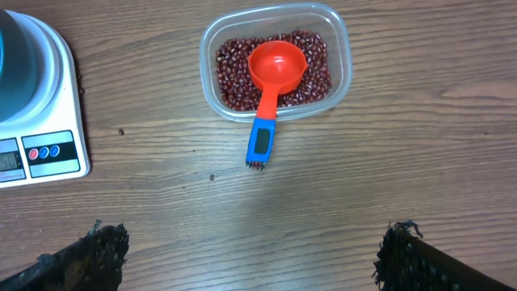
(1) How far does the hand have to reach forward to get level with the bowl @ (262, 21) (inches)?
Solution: approx. 9.7 in
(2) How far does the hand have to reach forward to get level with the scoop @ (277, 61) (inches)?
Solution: approx. 10.0 in
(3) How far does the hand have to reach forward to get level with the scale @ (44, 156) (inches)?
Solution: approx. 9.0 in
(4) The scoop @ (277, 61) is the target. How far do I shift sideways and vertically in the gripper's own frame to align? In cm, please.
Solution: right: 2.4 cm, up: 3.0 cm
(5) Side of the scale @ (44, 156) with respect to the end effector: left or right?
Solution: left
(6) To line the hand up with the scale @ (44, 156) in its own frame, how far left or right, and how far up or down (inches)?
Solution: left: 11.0 in, down: 3.3 in
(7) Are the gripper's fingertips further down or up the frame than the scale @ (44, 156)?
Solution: down
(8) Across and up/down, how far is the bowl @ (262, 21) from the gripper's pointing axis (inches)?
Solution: right: 0.2 in, up: 2.9 in
